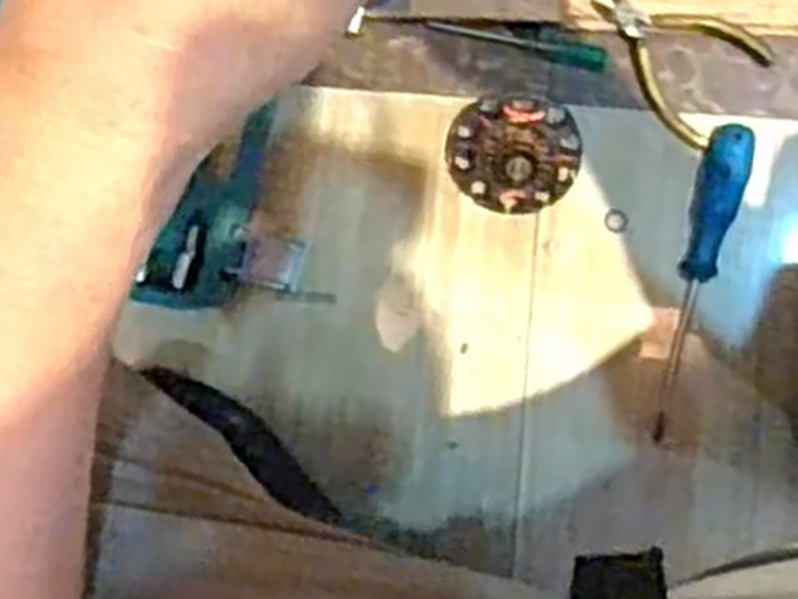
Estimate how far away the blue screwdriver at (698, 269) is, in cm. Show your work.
Edges: (737, 124), (651, 440)
True size across the line of sight ≈ 20.1 cm
Size in the image = √((737 - 651)² + (440 - 124)²) = 327 px
Focal length ≈ 1230 px
Depth = focal length · true size / size in the image = 1230 · 20.1 / 327 = 75.6 cm
